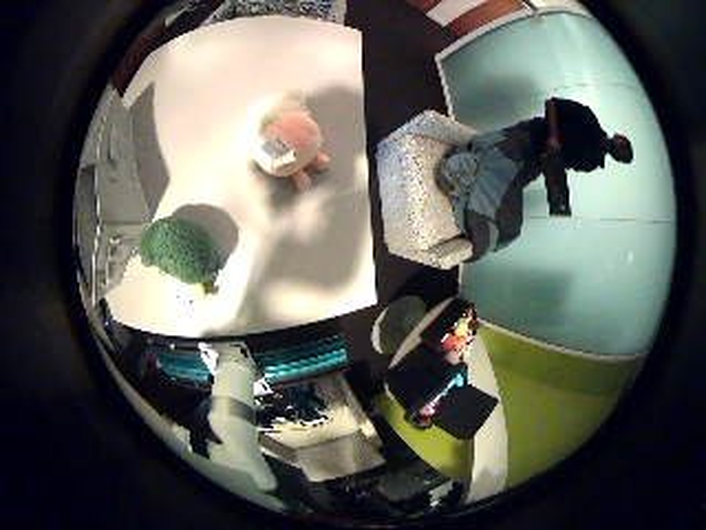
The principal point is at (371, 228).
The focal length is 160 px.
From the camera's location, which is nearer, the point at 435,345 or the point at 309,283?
the point at 309,283

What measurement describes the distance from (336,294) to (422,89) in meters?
2.152

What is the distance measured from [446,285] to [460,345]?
91.0 cm

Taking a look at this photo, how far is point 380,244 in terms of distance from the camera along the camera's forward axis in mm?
1259

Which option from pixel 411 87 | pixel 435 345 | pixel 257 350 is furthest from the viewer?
pixel 411 87

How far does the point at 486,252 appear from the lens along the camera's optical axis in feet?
2.926

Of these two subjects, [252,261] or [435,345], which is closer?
[252,261]

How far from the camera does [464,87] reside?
143.4 cm

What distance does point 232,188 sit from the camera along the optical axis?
0.221 meters

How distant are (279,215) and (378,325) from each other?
51.73 inches

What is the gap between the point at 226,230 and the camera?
0.717 feet

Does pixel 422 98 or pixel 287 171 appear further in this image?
pixel 422 98

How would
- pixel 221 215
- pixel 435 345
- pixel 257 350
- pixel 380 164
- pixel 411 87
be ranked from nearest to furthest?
pixel 221 215
pixel 257 350
pixel 435 345
pixel 380 164
pixel 411 87

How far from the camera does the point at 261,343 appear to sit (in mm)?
272

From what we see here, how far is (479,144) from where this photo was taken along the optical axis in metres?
0.881

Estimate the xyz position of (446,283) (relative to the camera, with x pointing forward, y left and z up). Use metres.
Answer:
(1.706, -0.814, -0.644)

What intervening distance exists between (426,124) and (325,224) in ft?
2.514

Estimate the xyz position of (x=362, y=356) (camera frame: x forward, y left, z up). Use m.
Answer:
(1.215, 0.096, -1.142)

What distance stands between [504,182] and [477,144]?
29.1 centimetres

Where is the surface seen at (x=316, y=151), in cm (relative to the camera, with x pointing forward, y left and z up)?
(24.3, 9.1, 11.9)

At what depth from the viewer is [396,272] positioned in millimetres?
1341

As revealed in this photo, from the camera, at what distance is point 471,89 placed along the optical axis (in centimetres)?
137.3

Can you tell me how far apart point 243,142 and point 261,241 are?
0.589 ft
